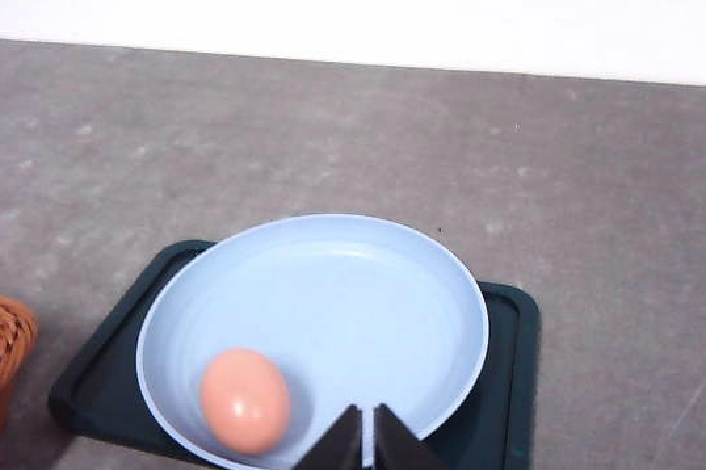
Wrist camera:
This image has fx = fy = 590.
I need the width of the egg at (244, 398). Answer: It measures about 4.3 cm.
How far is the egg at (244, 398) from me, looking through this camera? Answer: About 28.9 cm.
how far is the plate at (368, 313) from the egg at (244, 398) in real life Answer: Looks like 11.1 cm.
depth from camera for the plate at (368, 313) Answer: Depth: 37.5 cm.
